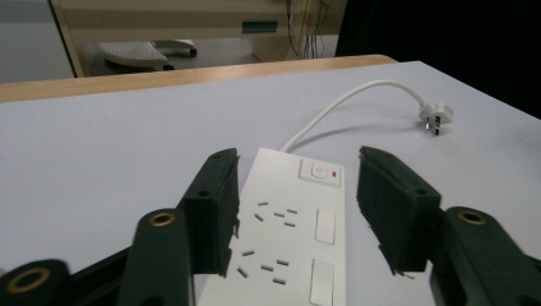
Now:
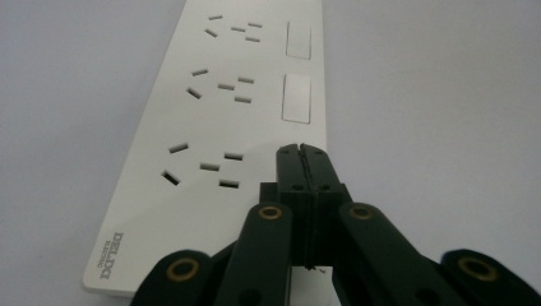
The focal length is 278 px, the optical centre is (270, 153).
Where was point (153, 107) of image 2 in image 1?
[210, 284]
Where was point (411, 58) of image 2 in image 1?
hidden
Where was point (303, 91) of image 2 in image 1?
[327, 276]
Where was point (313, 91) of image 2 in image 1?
[335, 276]
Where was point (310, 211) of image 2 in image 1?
out of view
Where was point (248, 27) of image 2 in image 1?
[286, 213]
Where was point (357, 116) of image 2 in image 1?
[376, 295]
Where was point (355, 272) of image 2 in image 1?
on the gripper
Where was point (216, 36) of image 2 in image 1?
[262, 220]
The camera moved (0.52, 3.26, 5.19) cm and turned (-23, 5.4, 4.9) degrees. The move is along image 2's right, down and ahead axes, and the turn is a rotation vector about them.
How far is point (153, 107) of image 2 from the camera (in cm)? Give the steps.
Same point in image 1: (210, 284)
Lens distortion: small
Without the rotation = (210, 284) rotated by (23, -5.4, -4.9) degrees = (195, 171)
Parallax in y = 171 − 107 = 64 px
Pixels from centre = 171 − 153 = 18 px
Depth = (focal length × move down − pixels from centre × move ahead) ÷ parallax = (278 × 3.26 − 18 × 5.19) ÷ 64 = (906.28 − 93.42) ÷ 64 = 812.86 ÷ 64 = 12.7 cm
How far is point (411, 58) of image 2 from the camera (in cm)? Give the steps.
Same point in image 1: hidden, so can't triangulate
Depth by eye ≈ 20.7 cm
